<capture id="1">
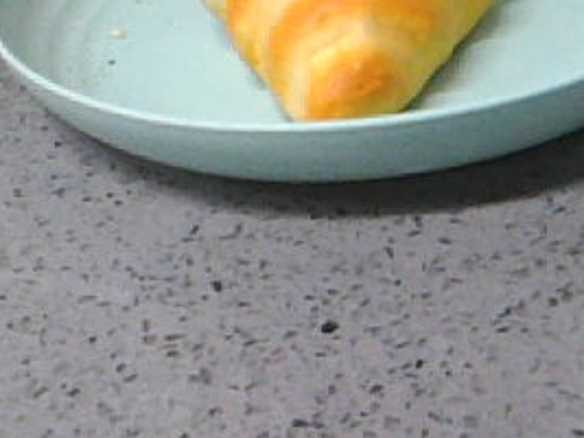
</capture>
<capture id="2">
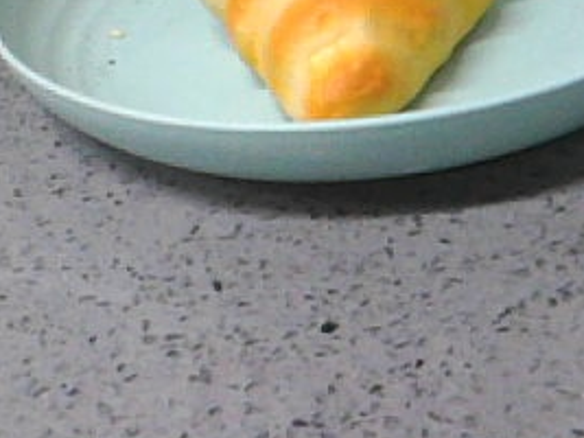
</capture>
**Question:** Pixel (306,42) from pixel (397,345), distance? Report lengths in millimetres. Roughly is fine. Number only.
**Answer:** 79

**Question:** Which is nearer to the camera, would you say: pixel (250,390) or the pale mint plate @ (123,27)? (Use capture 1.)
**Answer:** pixel (250,390)

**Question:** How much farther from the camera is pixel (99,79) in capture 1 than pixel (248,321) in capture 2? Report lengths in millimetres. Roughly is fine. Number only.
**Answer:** 83

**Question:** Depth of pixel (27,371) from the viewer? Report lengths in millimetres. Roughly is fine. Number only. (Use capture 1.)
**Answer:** 202

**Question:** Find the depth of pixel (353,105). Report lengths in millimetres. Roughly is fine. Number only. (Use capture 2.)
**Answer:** 235

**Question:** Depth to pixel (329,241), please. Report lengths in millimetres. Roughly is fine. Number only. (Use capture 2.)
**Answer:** 223

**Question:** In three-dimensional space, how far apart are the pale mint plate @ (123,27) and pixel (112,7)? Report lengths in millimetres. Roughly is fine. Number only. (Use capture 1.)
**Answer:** 11

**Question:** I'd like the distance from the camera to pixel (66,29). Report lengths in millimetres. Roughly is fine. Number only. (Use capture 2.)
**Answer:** 307

